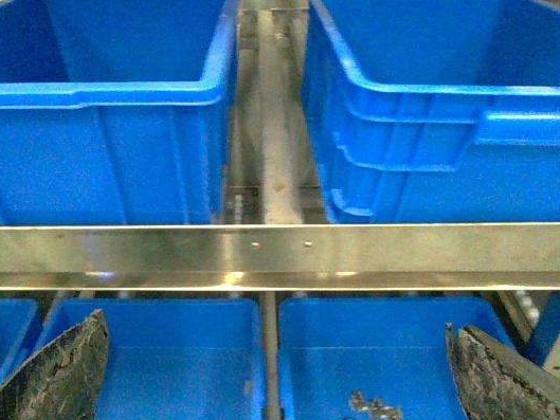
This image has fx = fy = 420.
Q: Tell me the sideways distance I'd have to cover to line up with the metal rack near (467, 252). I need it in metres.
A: right 0.208
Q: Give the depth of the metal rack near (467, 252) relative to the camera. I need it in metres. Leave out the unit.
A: 0.407
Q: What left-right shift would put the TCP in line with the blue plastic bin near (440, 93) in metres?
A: right 0.160
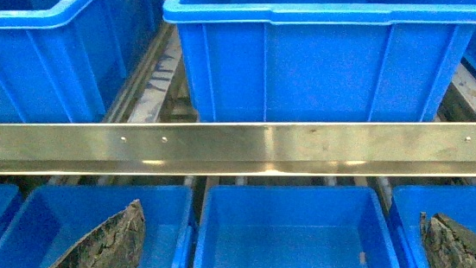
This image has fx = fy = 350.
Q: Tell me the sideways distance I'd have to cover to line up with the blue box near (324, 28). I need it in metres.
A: right 0.066
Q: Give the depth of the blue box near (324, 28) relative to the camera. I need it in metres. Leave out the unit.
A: 0.373
